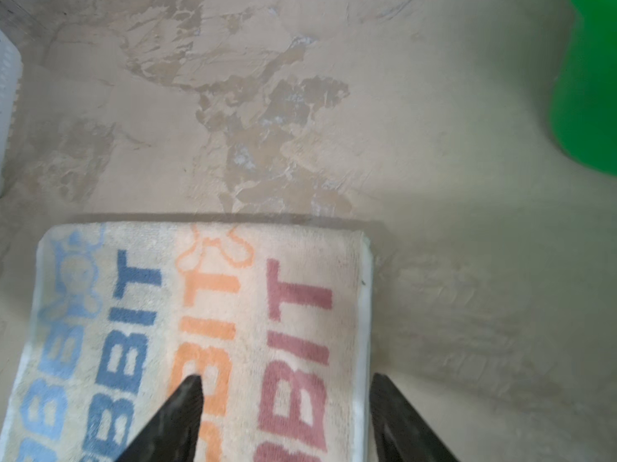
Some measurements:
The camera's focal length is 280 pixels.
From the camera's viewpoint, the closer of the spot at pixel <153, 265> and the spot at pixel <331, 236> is the spot at pixel <331, 236>.
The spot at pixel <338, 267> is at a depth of 0.161 m.
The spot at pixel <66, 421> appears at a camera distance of 0.188 m.
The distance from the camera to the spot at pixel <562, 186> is 0.159 m.
